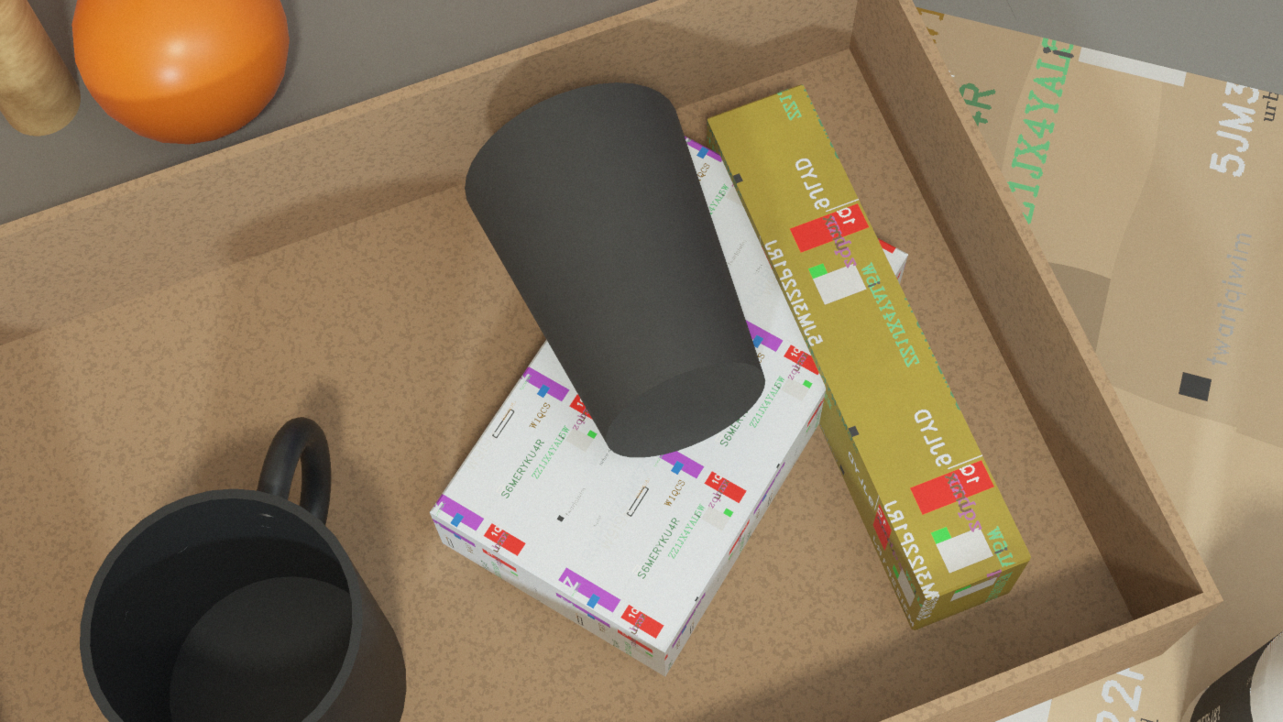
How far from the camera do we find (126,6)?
0.64m

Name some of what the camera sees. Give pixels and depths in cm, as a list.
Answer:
- box (871, 366): 61.1 cm

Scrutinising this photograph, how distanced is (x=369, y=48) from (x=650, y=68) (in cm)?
12.2

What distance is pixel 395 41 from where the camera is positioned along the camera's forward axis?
716 mm

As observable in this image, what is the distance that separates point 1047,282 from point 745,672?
0.540 ft

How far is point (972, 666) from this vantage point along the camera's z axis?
24.37 inches

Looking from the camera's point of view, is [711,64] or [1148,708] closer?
[1148,708]

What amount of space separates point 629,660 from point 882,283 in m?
0.15

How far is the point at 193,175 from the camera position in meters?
0.61

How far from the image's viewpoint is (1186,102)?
700mm

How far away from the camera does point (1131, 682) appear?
0.62m

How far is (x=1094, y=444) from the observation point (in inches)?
23.62

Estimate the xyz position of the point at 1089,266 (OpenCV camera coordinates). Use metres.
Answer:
(0.165, -0.035, 0.676)

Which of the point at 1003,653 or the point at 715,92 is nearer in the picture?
the point at 1003,653

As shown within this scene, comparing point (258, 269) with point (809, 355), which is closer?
point (809, 355)

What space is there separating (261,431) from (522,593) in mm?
112

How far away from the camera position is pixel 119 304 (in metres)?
0.67

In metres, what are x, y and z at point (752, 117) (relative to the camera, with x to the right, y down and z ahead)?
(0.039, -0.086, 0.646)
